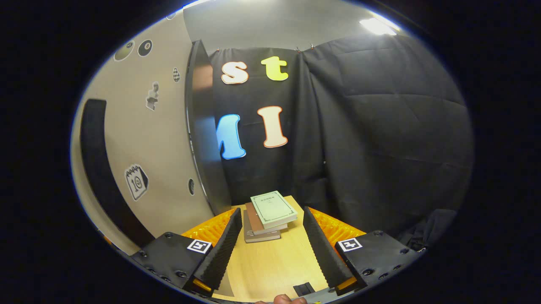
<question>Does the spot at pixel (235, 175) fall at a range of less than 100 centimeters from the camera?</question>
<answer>yes</answer>
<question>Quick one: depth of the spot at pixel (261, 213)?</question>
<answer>55.7 centimeters</answer>
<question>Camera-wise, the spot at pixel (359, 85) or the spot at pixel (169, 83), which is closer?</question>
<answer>the spot at pixel (169, 83)</answer>
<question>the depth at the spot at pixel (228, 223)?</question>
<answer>10.7 centimeters</answer>
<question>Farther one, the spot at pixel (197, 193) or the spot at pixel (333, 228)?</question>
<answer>the spot at pixel (197, 193)</answer>
